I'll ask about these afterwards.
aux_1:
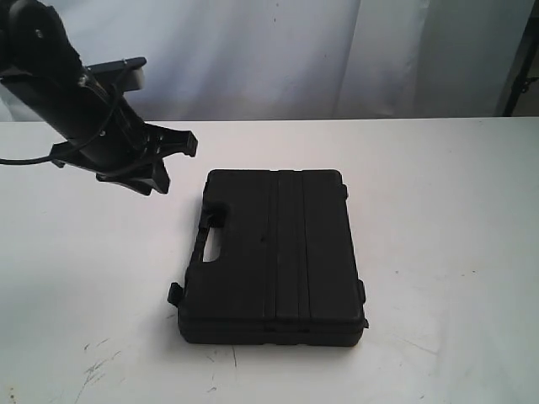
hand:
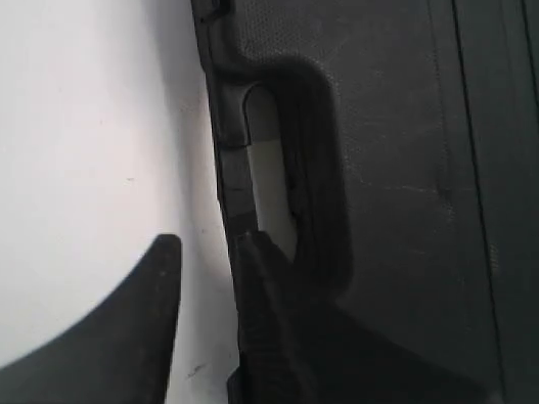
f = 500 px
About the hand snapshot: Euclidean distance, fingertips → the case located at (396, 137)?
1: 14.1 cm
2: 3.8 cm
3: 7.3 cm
1
